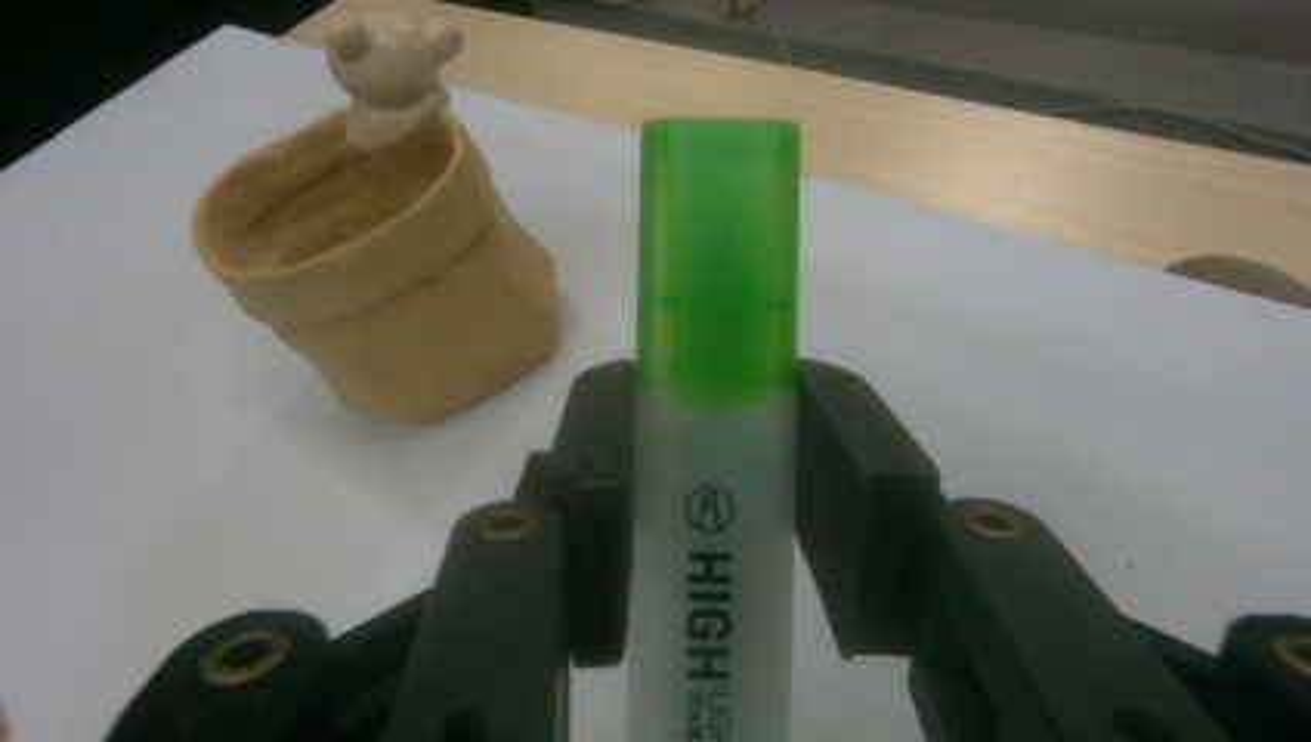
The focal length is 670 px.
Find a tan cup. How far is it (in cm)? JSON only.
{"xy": [366, 248], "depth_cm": 16.1}
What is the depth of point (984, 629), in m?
0.06
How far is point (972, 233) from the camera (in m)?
0.24
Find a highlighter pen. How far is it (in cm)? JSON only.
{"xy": [721, 171], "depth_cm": 9.1}
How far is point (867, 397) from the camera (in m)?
0.09
